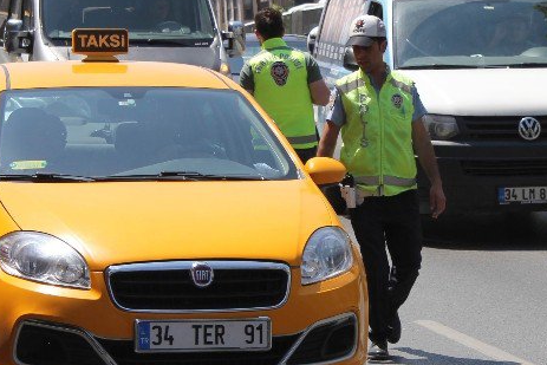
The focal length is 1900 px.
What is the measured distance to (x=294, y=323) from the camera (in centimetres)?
771

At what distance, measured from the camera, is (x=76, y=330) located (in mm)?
7510

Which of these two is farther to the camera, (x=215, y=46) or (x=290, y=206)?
(x=215, y=46)

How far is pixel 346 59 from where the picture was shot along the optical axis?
54.0ft

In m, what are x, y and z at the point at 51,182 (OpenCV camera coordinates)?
(-0.97, 0.00, 8.40)

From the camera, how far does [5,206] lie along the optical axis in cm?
805

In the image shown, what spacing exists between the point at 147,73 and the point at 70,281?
6.83 ft

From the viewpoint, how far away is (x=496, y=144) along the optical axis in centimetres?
1468

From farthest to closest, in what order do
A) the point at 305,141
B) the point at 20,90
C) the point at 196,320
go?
the point at 305,141 → the point at 20,90 → the point at 196,320

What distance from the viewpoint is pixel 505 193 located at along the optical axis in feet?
48.2

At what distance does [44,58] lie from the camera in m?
22.0

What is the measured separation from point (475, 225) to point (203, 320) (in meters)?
9.16

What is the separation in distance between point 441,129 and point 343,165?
235 inches

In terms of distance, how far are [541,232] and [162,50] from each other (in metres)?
7.65

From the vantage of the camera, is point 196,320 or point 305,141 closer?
point 196,320

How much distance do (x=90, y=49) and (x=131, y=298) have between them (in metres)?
3.04

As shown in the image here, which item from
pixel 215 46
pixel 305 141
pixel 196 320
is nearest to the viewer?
pixel 196 320

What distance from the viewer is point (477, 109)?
14.8 meters

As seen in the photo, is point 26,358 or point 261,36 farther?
point 261,36

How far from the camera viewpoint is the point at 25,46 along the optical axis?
2236 centimetres

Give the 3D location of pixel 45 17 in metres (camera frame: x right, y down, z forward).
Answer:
(-2.70, -1.96, 22.64)

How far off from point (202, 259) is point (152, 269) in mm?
200

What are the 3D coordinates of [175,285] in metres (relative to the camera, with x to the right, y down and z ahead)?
(-0.39, 0.41, 7.57)
